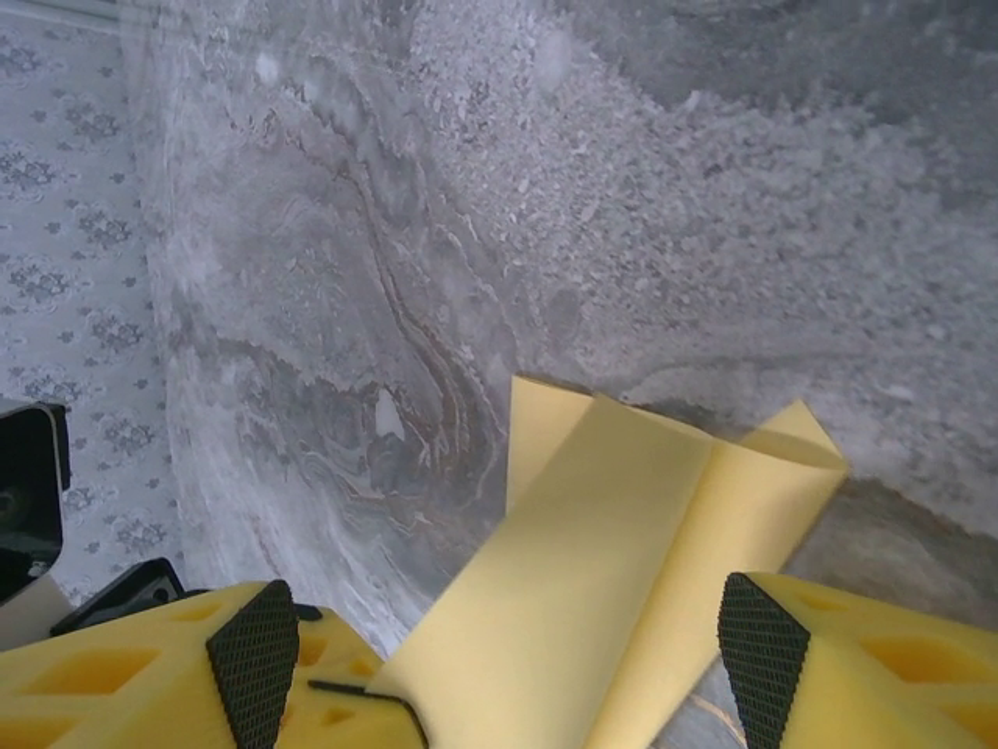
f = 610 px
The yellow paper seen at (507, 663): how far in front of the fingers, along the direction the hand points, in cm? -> 1.4 centimetres forward.
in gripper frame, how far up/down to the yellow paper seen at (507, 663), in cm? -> 2.9 centimetres down.
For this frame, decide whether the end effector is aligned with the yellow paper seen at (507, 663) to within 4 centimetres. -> Yes
